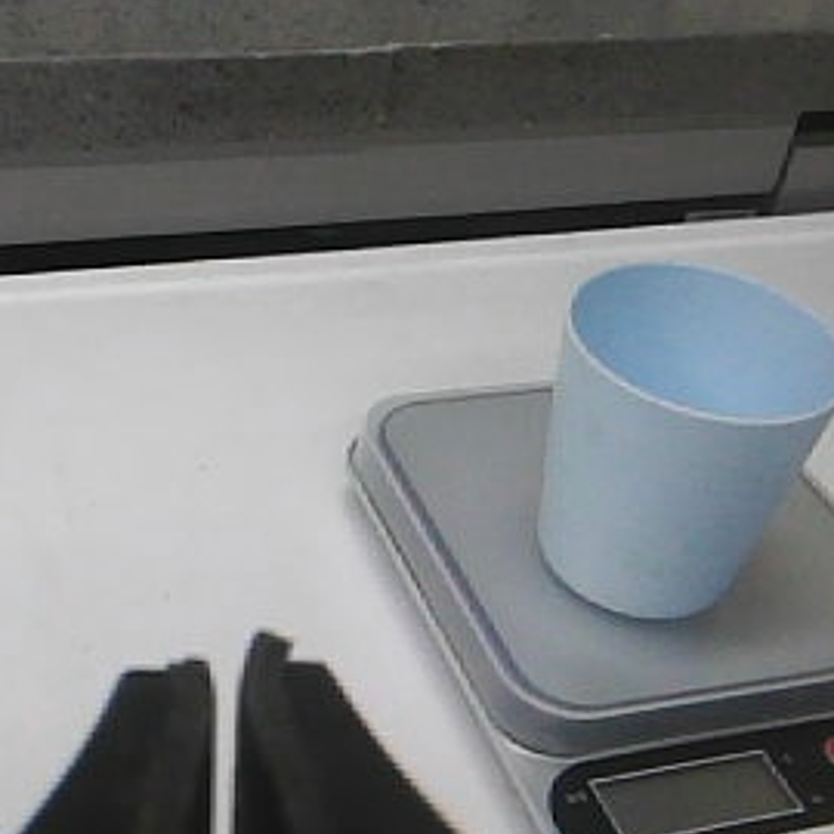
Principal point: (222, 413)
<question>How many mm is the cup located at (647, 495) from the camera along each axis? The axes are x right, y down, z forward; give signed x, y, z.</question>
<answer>(113, 22, 404)</answer>
